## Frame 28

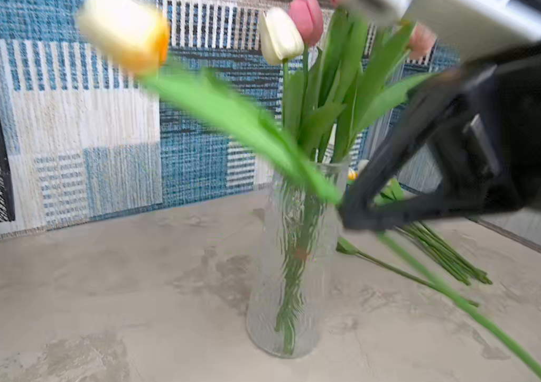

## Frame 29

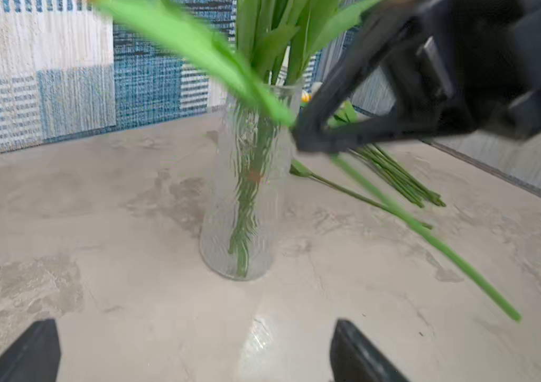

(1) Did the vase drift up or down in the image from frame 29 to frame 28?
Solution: down
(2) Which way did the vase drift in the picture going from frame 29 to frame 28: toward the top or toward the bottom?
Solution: toward the bottom
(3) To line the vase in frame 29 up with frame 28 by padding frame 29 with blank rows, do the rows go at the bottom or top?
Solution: top
